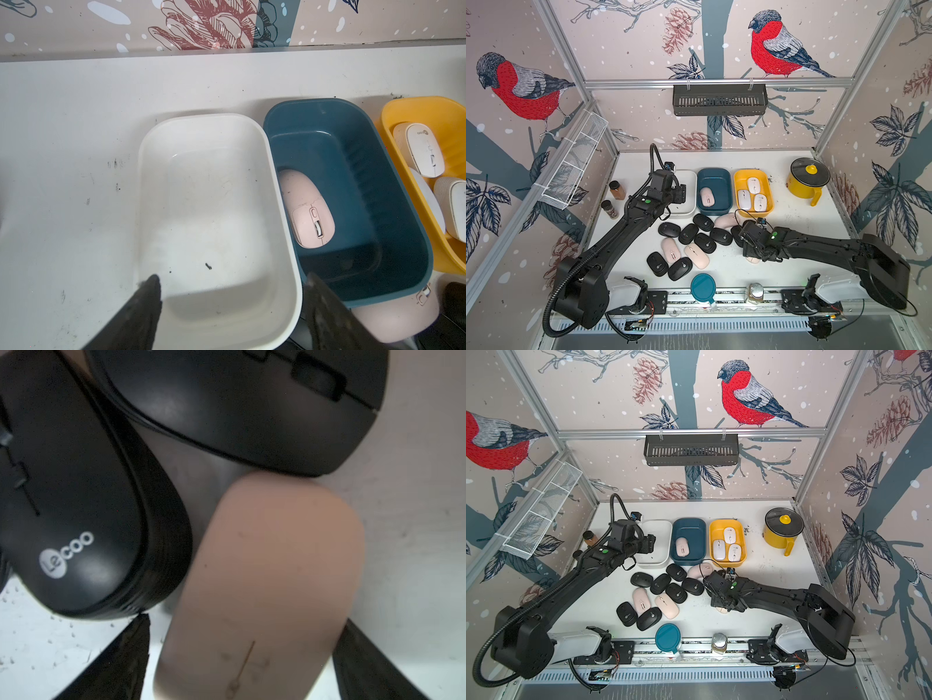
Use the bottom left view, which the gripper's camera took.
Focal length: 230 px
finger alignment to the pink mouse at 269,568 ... right by 0.9 cm / up by 3.3 cm
